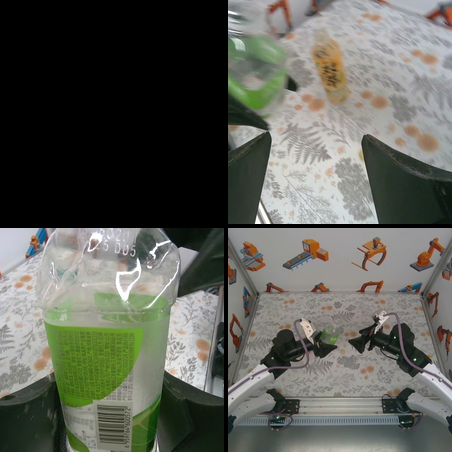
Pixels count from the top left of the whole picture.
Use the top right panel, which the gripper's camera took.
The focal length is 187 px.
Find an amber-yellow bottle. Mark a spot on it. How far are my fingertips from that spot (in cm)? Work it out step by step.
Where the fingertips would meet: pixel (315, 137), depth ~ 14.9 cm
Amber-yellow bottle: pixel (329, 71), depth ~ 40.6 cm
Ahead = object depth - fingertip depth = 40.6 - 14.9 = 25.7 cm
Right of the fingertips ~ 2.6 cm
Down from the fingertips ~ -11.0 cm
Total distance = sqrt(ahead**2 + right**2 + down**2) = sqrt(25.7**2 + 2.6**2 + (-11.0)**2) = 28.1 cm
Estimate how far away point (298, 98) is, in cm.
56.8
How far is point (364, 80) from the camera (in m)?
0.538
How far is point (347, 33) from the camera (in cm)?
66.1
